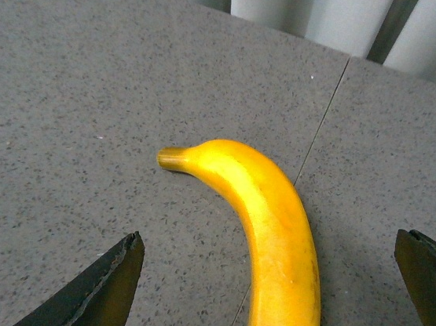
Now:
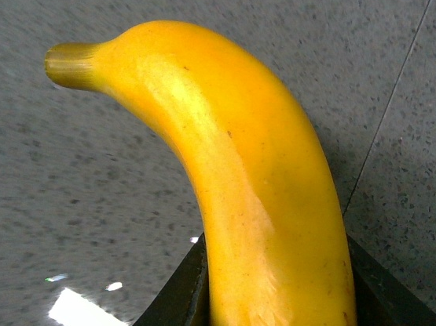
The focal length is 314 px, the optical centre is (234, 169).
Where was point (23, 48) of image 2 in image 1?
[70, 108]
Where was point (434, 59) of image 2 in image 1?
[335, 128]
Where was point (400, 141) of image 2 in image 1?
[314, 175]
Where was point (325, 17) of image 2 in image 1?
[272, 100]
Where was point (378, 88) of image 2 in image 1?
[302, 143]
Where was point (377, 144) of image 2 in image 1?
[301, 176]
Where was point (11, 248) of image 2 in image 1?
[64, 236]
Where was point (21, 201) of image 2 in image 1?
[71, 206]
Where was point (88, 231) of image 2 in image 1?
[118, 225]
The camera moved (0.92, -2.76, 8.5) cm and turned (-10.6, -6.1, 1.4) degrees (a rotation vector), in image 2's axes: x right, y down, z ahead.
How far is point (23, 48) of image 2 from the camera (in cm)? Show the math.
Match in image 1: (70, 108)
Lens distortion: small
With the camera's turn undone = (70, 108) rotated by (10.6, 6.1, -1.4) degrees = (101, 53)
Shift in x = 101 - 23 = 78 px
Pixels from centre = 101 - 234 = -133 px
Depth = (focal length * move right - pixels from centre * move ahead) / shift = (314 * 0.92 - (-133) * 8.5) / 78 = (288.88 - (-1130.5)) / 78 = 1419.38 / 78 = 18.2 cm
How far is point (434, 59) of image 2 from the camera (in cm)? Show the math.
Match in image 1: (335, 128)
Lens distortion: small
With the camera's turn undone = (335, 128) rotated by (10.6, 6.1, -1.4) degrees = (377, 60)
Shift in x = 377 - 434 = -57 px
Pixels from centre = 377 - 234 = 143 px
Depth = (focal length * move right - pixels from centre * move ahead) / shift = (314 * 0.92 - 143 * 8.5) / (-57) = (288.88 - 1215.5) / (-57) = -926.62 / (-57) = 16.3 cm
